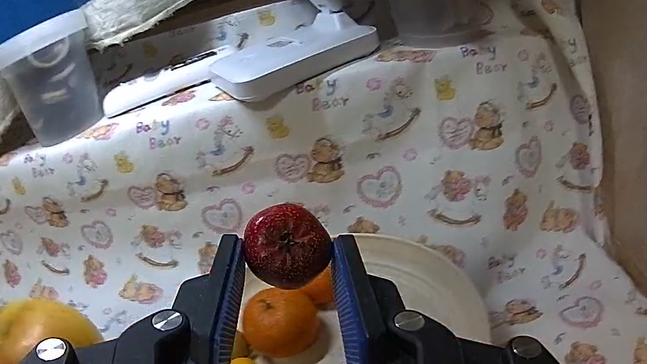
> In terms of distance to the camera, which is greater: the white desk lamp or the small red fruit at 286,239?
The white desk lamp.
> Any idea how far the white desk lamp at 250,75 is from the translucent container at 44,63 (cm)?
18.7 cm.
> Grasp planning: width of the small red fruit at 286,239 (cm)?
2.7 cm.
